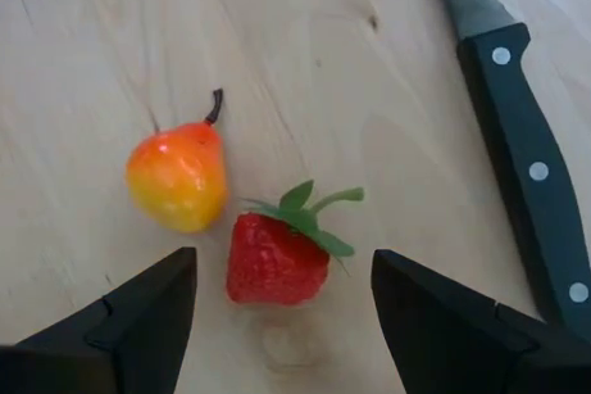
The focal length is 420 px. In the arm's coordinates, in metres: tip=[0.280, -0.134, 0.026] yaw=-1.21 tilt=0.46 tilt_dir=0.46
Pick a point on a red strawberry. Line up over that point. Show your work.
Red strawberry: at (276, 257)
Where the gripper would land: (281, 264)
Gap right in the image ≈ -0.002 m
Gap up in the image ≈ 0.002 m
Image right, in the arm's axes = (cos(yaw), sin(yaw)) = (cos(-1.21), sin(-1.21)) = (0.353, -0.936)
Image up, in the arm's axes = (-sin(yaw), cos(yaw)) = (0.936, 0.353)
Move = gap right · image right + gap up · image up = -0.002 · (0.353, -0.936) + 0.002 · (0.936, 0.353) = (0.001, 0.003) m
New position = tip + move = (0.280, -0.134) + (0.001, 0.003) = (0.281, -0.131) m
Length of the move = √(0.001² + 0.003²) = 0.003 m
Already lined up (within 0.02 m)? 0.003 < 0.02, so yes
